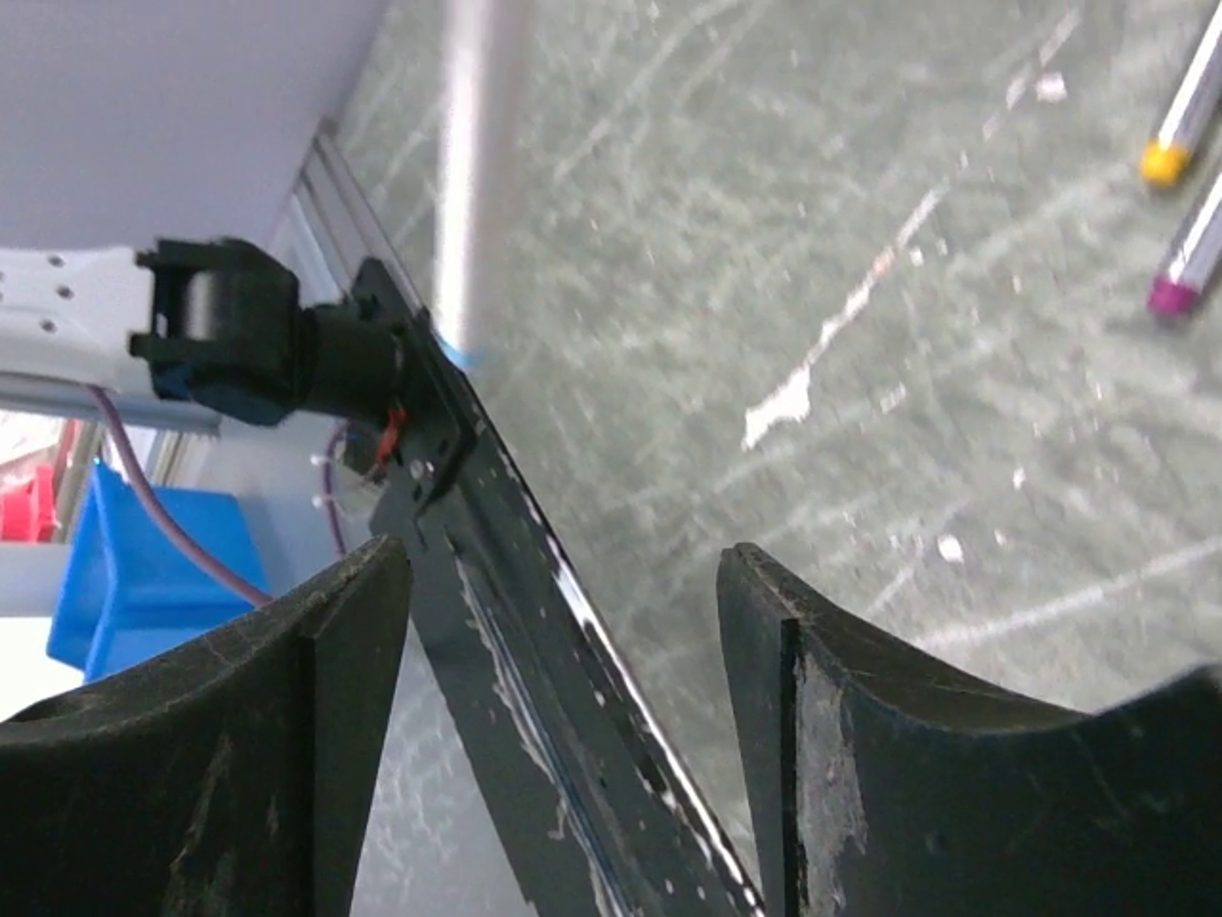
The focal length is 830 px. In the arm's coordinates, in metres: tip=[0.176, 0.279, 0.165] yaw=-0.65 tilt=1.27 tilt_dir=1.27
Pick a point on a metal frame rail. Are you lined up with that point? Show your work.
Metal frame rail: pixel (535, 593)
Where the gripper would land, going straight down: (959, 599)
Error right in the image ≈ -0.208 m
Error up in the image ≈ 0.014 m
Image right, in the arm's axes = (cos(yaw), sin(yaw)) = (cos(-0.65), sin(-0.65)) = (0.796, -0.605)
Image up, in the arm's axes = (-sin(yaw), cos(yaw)) = (0.605, 0.796)
Move = error right × image right + error up × image up = -0.208 × (0.796, -0.605) + 0.014 × (0.605, 0.796) = (-0.157, 0.137) m
Goal = tip + move = (0.176, 0.279) + (-0.157, 0.137) = (0.019, 0.416) m
Length of the move = √((-0.157)² + 0.137²) = 0.208 m
Lined up (within 0.02 m)? 0.208 ≥ 0.02, so no
